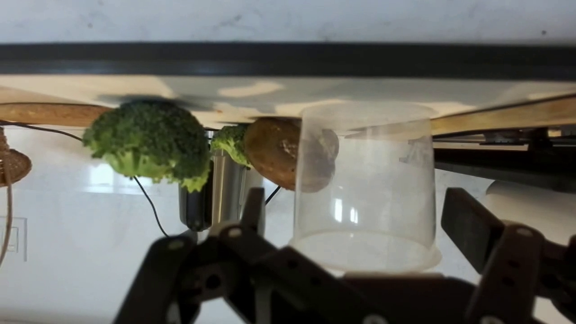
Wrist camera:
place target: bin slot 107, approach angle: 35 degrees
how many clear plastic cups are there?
just one
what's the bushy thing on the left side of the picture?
a head of broccoli
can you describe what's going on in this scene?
the view looks upside down, with a pale surface along the top and a white wall behind. some broccoli, a brown roundish item and a clear plastic container are lined up along the surface. black gripper parts reach in from the bottom, on either side of the container.
What's the depth of pixel (348, 17) in this frame, in m? Round it. Just the number.
0.10
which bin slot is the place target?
slot 107
distance from camera to the brown roundish vegetable located at (272, 150), in m? Round it. Just the number.
0.19
